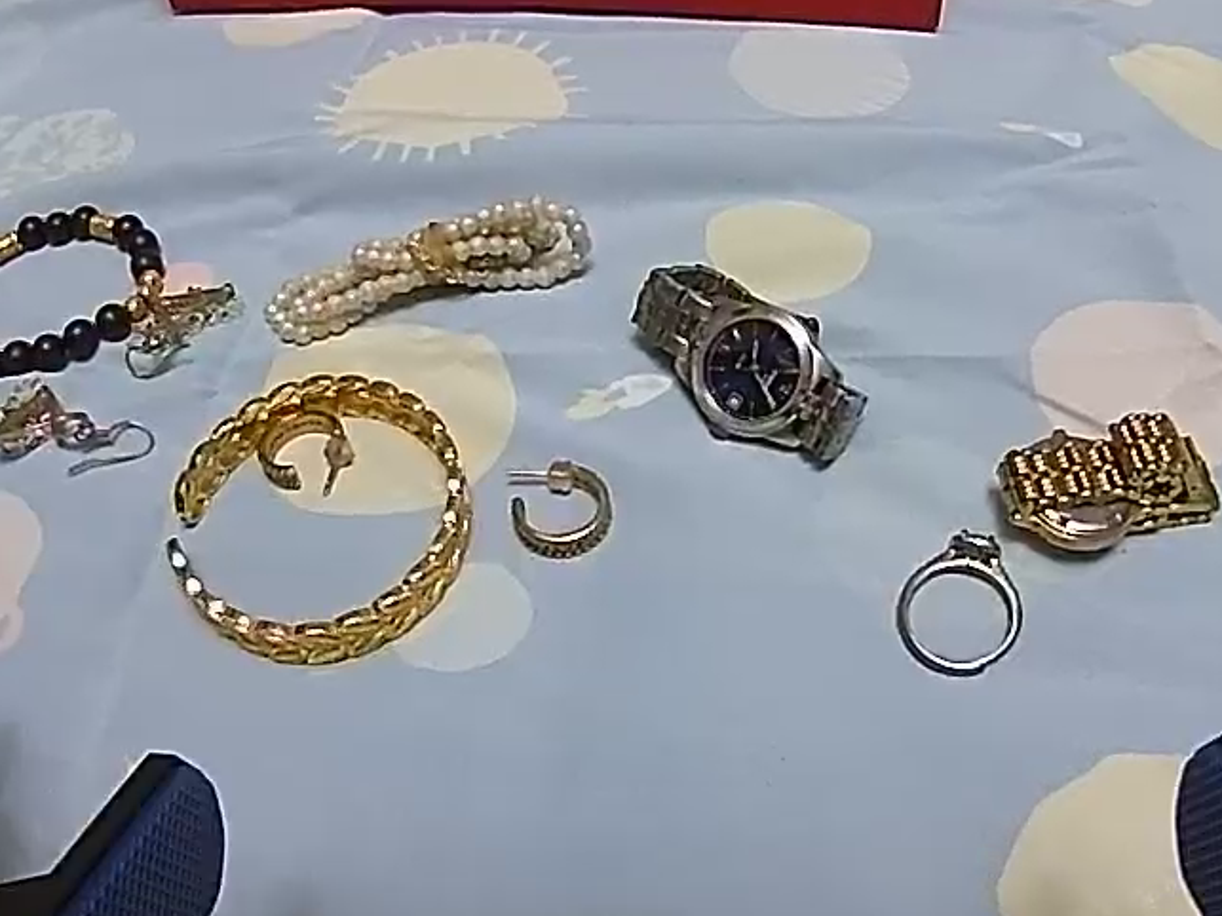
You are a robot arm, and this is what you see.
If the photo were rotated 180 degrees, which side of the silver watch seen at (751, 360) would the gold watch seen at (1108, 483) be on, left or right?
Options: left | right
Answer: left
If I exchange the positions of the silver watch seen at (751, 360) and the gold watch seen at (1108, 483), which way does the gold watch seen at (1108, 483) travel in this photo, right or left?
Options: right | left
Answer: left
